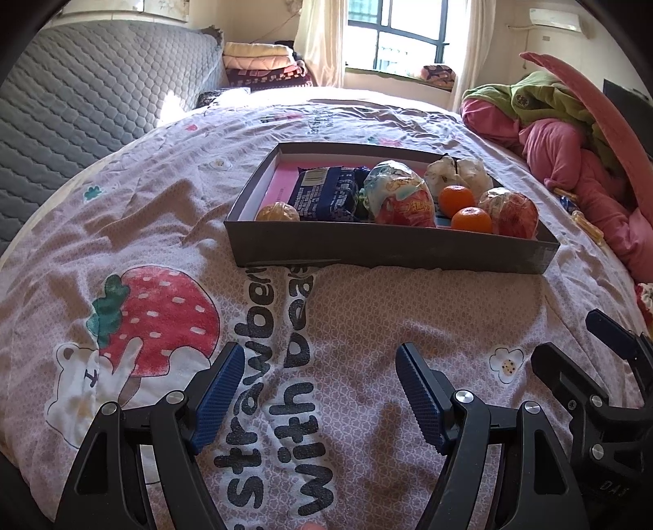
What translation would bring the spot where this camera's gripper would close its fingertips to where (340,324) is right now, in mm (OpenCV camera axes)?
(11, -9, 14)

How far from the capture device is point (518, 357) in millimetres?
129

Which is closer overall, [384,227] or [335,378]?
[335,378]

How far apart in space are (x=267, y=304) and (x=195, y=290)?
4.9cm

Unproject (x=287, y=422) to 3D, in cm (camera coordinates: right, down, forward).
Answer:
(-1.7, 6.8, 10.6)

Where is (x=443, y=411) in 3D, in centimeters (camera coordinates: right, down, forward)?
(3.9, 4.2, 6.6)

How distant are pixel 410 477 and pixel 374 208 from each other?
0.170m

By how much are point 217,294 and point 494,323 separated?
18.7cm

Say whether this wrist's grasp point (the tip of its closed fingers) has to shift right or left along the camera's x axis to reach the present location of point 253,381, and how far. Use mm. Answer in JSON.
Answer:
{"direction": "left", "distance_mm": 35}

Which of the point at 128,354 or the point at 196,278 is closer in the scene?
the point at 128,354

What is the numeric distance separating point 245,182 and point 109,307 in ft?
0.693

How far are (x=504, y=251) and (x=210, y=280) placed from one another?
0.226 meters

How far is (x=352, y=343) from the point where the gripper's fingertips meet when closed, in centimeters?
1.9

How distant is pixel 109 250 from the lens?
0.619 feet

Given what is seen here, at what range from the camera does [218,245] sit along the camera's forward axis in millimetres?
197

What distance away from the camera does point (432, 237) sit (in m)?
0.162

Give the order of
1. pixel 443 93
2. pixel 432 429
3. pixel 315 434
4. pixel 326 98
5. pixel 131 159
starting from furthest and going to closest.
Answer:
pixel 443 93 → pixel 326 98 → pixel 131 159 → pixel 315 434 → pixel 432 429

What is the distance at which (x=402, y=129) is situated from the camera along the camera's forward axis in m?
0.531

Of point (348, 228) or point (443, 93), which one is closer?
point (348, 228)

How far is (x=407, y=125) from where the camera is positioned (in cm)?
56.0

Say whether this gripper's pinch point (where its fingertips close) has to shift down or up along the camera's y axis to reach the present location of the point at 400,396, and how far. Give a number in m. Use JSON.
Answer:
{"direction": "down", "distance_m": 0.026}

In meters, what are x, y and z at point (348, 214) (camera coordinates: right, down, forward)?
(0.019, -0.048, 0.181)

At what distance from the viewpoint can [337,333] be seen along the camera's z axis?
14.1 centimetres

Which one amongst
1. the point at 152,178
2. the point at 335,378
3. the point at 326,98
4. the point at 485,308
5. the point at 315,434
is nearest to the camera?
the point at 315,434

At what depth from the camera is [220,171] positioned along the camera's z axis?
0.968 ft

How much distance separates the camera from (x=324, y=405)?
11.4 centimetres

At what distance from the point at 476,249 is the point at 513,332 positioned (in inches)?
2.73
